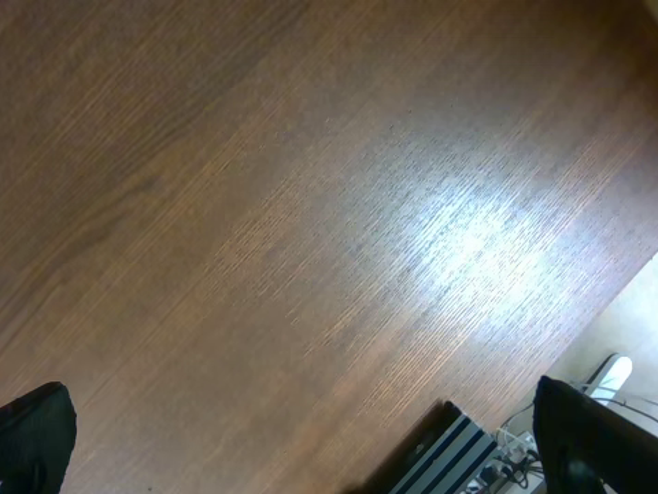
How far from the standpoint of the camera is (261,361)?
1.198 feet

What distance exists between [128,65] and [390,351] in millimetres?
308

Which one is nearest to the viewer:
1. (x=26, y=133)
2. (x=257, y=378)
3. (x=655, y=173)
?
(x=26, y=133)

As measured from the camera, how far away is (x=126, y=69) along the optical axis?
0.30 meters

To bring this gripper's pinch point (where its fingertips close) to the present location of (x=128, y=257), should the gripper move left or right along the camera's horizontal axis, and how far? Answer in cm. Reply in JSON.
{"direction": "left", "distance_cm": 14.1}

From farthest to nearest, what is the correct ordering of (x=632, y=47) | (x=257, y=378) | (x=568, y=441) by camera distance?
(x=632, y=47)
(x=257, y=378)
(x=568, y=441)

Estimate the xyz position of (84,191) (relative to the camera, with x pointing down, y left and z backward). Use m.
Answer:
(-0.040, 0.176, -0.304)

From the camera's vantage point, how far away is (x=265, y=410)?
0.38m

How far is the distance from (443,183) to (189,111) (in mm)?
210

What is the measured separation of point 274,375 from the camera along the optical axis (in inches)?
14.60

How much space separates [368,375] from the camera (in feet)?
1.29

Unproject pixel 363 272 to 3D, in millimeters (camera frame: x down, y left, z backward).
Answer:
(21, -28, -375)

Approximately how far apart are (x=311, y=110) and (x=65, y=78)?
6.90 inches

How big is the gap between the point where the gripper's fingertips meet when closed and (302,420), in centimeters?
31.4

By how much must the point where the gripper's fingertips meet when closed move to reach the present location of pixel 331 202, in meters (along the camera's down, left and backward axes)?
(-0.070, -0.010, -0.261)

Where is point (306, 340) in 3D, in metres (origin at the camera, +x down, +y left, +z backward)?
(0.079, 0.020, -0.373)

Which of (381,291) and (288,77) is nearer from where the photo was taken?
(288,77)

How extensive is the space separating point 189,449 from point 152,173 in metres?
0.23

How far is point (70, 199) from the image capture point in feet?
0.99

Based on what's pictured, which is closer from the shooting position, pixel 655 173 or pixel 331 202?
pixel 331 202

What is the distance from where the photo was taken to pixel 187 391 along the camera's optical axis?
353mm

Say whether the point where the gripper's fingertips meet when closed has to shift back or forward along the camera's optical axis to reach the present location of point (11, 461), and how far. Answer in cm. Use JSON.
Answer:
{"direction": "back", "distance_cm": 2.6}

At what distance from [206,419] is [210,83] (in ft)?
0.88

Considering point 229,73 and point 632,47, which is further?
point 632,47

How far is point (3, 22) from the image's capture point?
0.27 metres

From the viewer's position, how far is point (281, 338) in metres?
0.37

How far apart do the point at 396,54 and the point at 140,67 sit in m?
0.19
